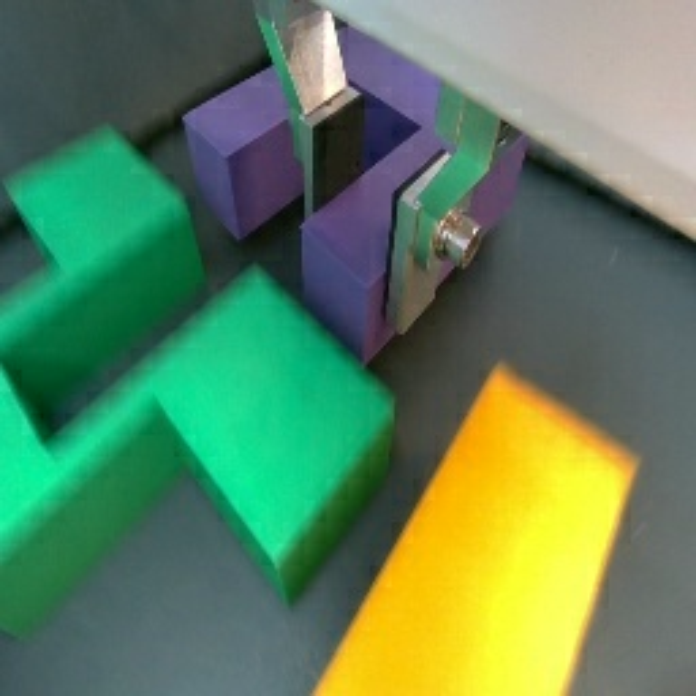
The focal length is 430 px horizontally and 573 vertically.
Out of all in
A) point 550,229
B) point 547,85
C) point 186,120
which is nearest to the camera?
point 547,85

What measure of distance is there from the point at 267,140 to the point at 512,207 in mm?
119

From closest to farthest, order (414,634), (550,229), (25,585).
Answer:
(414,634), (25,585), (550,229)

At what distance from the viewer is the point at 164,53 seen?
232 millimetres

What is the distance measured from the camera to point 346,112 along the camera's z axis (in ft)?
0.46

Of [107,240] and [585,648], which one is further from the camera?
[107,240]

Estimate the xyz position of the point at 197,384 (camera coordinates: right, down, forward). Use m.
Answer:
(-0.041, 0.007, 0.121)

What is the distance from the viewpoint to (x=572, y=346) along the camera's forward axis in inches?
6.54

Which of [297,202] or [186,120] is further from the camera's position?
[297,202]

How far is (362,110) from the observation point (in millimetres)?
145

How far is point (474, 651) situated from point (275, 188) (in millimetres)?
156

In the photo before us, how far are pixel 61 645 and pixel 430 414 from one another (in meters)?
0.12

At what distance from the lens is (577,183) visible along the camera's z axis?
21.3 centimetres

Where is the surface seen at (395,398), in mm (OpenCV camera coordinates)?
(20, 13, 155)

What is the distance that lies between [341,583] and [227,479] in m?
0.04

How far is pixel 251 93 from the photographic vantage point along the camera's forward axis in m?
0.19

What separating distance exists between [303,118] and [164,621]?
0.394 feet

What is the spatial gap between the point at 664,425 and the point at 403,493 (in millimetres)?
96

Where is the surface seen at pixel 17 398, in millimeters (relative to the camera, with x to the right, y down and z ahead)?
(-92, 10, 121)

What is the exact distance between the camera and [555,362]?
0.532 ft

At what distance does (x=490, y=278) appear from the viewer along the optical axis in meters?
0.18

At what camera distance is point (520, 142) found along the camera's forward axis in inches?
7.02

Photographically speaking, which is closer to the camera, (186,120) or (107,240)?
(107,240)
